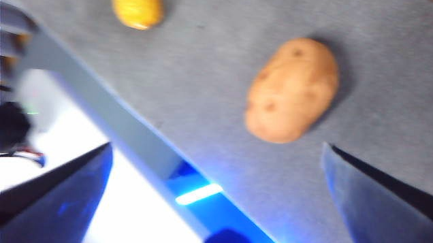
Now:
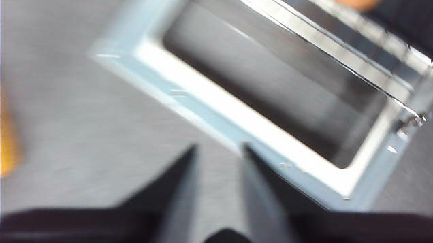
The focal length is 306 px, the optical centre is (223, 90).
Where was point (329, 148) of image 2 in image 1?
out of view
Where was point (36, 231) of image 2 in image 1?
on the gripper
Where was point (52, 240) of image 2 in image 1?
on the gripper
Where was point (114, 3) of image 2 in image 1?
out of view
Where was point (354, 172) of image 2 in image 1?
out of view
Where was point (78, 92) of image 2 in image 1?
out of view
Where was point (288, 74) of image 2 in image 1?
out of view
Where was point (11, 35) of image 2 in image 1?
out of view
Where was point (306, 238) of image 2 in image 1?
on the gripper
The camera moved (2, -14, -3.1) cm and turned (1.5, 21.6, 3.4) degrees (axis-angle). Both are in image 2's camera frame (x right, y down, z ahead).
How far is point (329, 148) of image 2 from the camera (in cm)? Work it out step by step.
In image 1: out of view, so can't triangulate
Depth by eye ~ 32.9 cm
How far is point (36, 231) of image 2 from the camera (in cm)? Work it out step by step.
In image 1: it moves with the camera, so can't triangulate
Depth by eye ~ 5.2 cm
